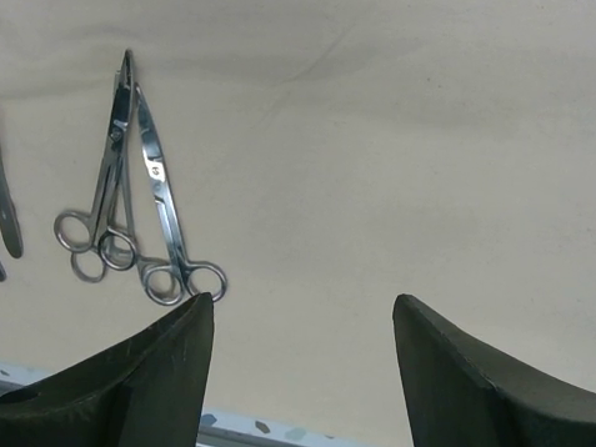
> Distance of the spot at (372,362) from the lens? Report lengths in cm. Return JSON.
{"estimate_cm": 31.5}
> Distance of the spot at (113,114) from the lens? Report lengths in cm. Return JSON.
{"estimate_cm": 26.9}
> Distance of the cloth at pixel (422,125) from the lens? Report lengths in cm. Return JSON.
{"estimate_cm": 24.6}
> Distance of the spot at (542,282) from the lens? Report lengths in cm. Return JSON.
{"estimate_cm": 27.0}
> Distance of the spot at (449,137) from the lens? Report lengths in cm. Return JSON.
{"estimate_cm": 24.6}
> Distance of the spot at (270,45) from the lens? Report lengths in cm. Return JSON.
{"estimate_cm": 24.3}
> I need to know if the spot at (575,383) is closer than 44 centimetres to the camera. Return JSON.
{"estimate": true}
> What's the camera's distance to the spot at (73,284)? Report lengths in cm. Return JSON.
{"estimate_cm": 33.2}
